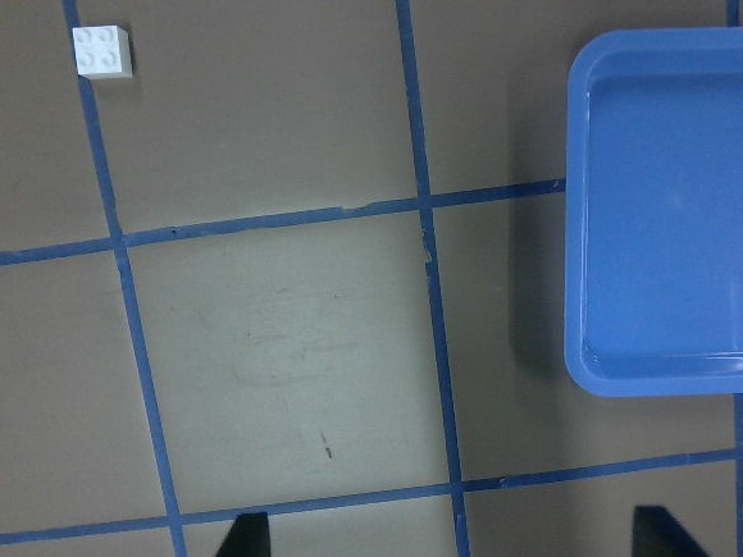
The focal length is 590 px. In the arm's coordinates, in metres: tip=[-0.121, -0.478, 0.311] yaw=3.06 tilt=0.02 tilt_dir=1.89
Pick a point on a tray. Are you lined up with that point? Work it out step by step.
Tray: pixel (685, 191)
Going straight down, the gripper lands at: (415, 328)
Offset right in the image: about 0.210 m
Offset up in the image: about 0.103 m
Image right, in the arm's axes = (cos(yaw), sin(yaw)) = (cos(3.06), sin(3.06)) = (-0.997, 0.082)
Image up, in the arm's axes = (-sin(yaw), cos(yaw)) = (-0.082, -0.997)
Move = offset right * image right + offset up * image up = 0.210 * (-0.997, 0.082) + 0.103 * (-0.082, -0.997) = (-0.218, -0.085) m
Target = tip + move = (-0.121, -0.478) + (-0.218, -0.085) = (-0.339, -0.563) m
Distance to move = sqrt((-0.218)^2 + (-0.085)^2) = 0.234 m
Lined up (within 0.02 m)? 0.234 >= 0.02, so no
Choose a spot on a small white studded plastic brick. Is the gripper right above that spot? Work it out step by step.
Small white studded plastic brick: pixel (103, 45)
Going straight down, the gripper lands at: (415, 328)
Offset right in the image: about -0.218 m
Offset up in the image: about 0.215 m
Image right, in the arm's axes = (cos(yaw), sin(yaw)) = (cos(3.06), sin(3.06)) = (-0.997, 0.082)
Image up, in the arm's axes = (-sin(yaw), cos(yaw)) = (-0.082, -0.997)
Move = offset right * image right + offset up * image up = -0.218 * (-0.997, 0.082) + 0.215 * (-0.082, -0.997) = (0.200, -0.232) m
Target = tip + move = (-0.121, -0.478) + (0.200, -0.232) = (0.079, -0.710) m
Distance to move = sqrt(0.200^2 + (-0.232)^2) = 0.306 m
Lined up (within 0.02 m)? 0.306 >= 0.02, so no
